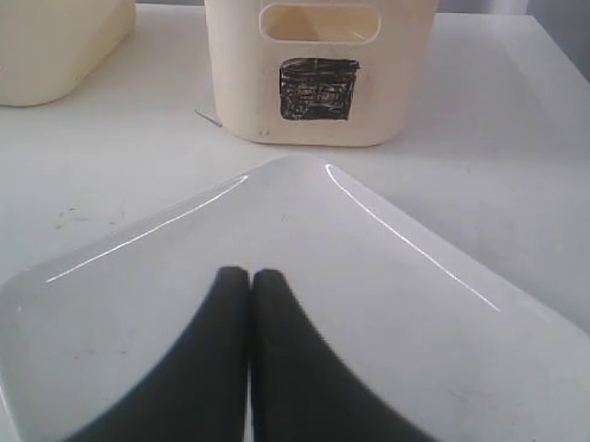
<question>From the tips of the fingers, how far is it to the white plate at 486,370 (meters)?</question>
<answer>approx. 0.227 meters</answer>
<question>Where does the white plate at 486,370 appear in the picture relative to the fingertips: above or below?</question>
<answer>below</answer>
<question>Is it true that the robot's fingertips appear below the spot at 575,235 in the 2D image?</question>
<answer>yes</answer>
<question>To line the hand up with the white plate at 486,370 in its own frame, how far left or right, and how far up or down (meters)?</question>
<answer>right by 0.121 meters; down by 0.136 meters</answer>
